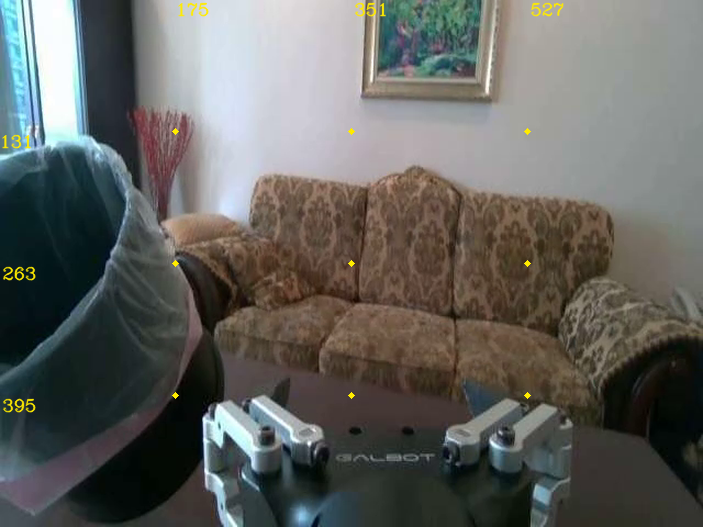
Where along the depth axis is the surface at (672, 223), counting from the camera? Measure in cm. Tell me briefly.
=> 196 centimetres.
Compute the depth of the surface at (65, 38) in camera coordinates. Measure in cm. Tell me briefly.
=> 239 centimetres.
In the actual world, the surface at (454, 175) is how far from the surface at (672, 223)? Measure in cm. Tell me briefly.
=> Best guess: 119 centimetres.
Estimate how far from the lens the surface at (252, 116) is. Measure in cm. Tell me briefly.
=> Roughly 253 centimetres.
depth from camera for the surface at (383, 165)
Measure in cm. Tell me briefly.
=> I'd say 234 centimetres.
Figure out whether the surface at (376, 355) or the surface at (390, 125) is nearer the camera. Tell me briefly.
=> the surface at (376, 355)
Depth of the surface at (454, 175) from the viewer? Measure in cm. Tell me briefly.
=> 223 centimetres or so.
